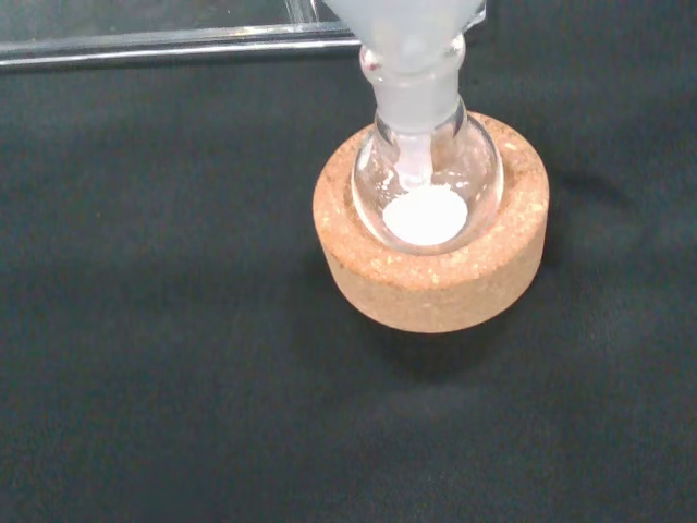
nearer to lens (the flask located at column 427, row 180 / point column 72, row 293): The flask located at column 427, row 180
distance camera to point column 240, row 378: 22 centimetres
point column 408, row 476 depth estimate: 20 centimetres
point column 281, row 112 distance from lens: 29 centimetres
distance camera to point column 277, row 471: 20 centimetres
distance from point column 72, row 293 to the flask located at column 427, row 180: 14 centimetres
